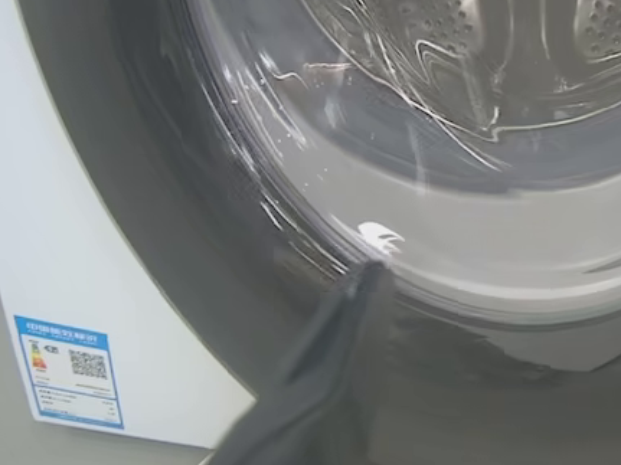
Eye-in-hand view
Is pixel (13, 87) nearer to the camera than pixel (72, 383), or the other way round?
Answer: pixel (13, 87)
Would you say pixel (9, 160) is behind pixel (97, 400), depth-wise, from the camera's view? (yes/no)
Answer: no
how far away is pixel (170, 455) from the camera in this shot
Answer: 67.1 cm
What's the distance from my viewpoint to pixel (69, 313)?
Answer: 58.5 cm
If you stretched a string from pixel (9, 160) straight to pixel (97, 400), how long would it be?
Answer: 21.6 cm
